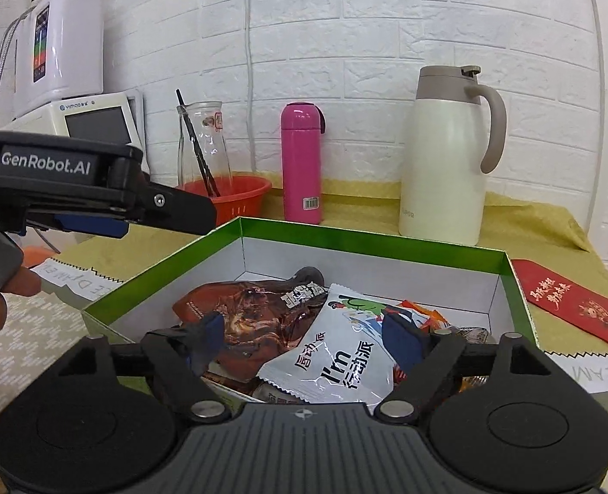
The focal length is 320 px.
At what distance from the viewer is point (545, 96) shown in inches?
15.17

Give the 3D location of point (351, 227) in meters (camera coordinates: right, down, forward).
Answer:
(0.076, -0.030, 0.515)

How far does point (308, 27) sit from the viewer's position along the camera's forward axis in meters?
0.48

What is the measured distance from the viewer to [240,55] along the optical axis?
0.54m

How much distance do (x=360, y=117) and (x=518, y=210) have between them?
1.039ft

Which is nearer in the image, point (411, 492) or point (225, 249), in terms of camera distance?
point (411, 492)

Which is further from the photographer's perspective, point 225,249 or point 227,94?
point 227,94

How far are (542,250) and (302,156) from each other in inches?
16.33

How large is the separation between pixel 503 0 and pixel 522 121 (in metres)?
0.22

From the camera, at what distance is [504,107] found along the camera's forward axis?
12.15 inches

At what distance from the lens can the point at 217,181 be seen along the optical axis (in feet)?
1.73

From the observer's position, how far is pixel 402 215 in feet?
1.56

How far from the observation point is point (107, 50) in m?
0.62

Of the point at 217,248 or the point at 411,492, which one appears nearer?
the point at 411,492

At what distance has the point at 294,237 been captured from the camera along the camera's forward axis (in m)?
0.33

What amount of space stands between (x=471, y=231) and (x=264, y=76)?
1.478ft

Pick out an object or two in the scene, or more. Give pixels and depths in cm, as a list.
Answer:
- brown snack packet [256, 319]: 23.9 cm
- green-rimmed box [372, 239]: 29.9 cm
- white packet [338, 353]: 18.0 cm

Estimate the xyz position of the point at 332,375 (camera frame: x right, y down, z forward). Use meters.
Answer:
(0.016, 0.073, 0.172)
